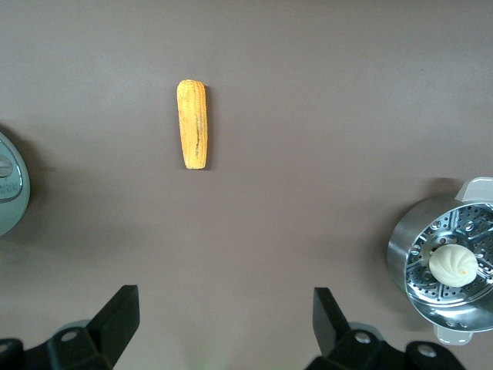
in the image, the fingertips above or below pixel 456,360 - Above.
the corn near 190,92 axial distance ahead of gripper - 35.8 cm.
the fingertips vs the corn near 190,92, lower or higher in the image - Lower.
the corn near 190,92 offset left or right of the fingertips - 8.3 cm to the left.
